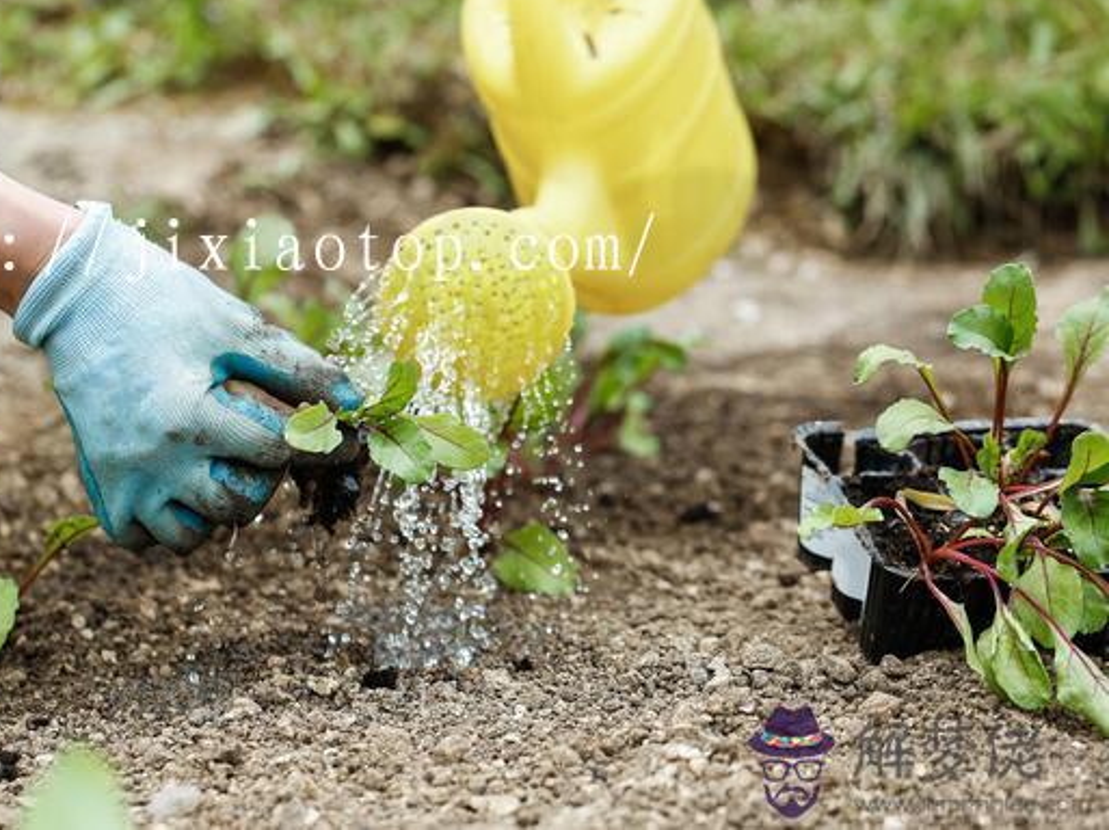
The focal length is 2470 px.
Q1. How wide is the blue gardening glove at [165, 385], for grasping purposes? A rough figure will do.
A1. 4 in

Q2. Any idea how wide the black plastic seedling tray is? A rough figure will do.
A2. 5 in

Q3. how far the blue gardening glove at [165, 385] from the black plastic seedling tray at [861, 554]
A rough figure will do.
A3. 13 in

